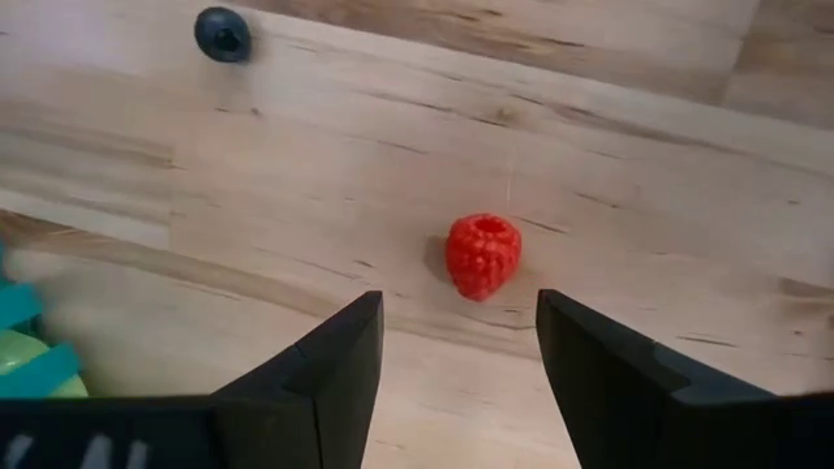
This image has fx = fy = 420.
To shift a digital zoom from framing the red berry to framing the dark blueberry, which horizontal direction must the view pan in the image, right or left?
left
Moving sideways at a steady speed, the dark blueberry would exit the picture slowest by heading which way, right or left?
right
